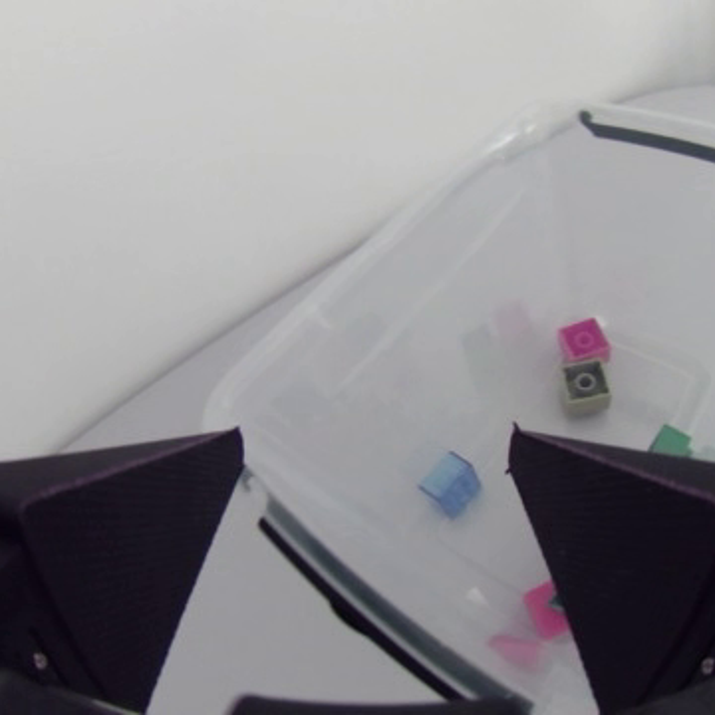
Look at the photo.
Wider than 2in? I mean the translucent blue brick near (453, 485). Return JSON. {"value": false}
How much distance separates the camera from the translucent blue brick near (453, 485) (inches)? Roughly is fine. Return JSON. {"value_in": 10}
